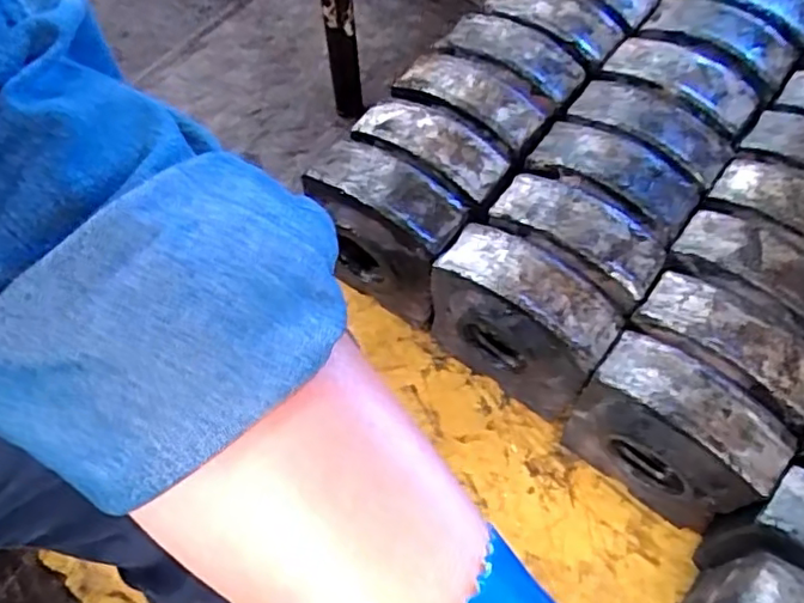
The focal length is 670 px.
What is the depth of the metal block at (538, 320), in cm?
63.1
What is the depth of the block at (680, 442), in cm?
58.7
